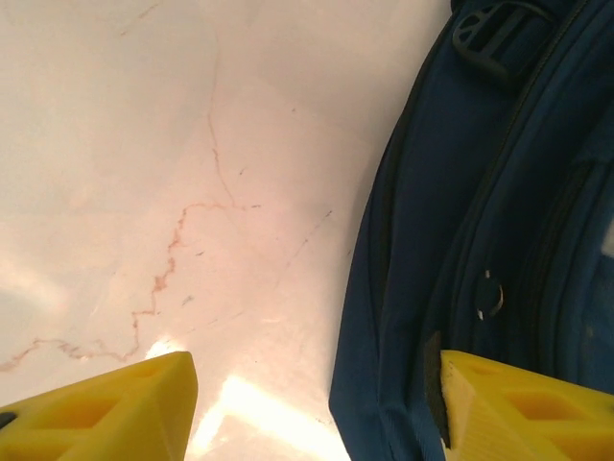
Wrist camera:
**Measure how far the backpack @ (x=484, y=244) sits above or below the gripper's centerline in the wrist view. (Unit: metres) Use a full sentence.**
The gripper's vertical error to the backpack, expressed in its own frame, is 0.005 m up.

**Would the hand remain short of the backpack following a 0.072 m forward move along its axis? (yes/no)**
No

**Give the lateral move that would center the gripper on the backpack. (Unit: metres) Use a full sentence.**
Seen from the wrist camera, the backpack is offset from the fingertips by 0.064 m to the right.

